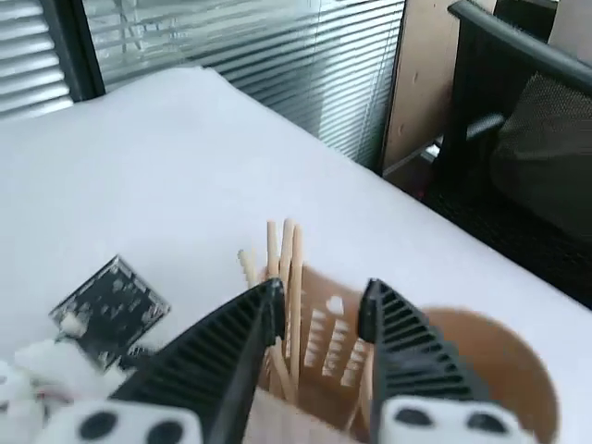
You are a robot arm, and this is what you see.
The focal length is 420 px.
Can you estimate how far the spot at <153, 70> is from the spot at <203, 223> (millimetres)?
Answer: Roughly 318 millimetres in a straight line.
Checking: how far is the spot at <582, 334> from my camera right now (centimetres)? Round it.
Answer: 38 centimetres.
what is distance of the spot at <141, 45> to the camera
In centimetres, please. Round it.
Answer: 60 centimetres.
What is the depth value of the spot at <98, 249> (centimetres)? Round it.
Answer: I'd say 40 centimetres.
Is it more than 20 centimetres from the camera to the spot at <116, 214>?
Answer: yes
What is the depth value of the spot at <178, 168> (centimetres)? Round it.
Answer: Looks like 49 centimetres.
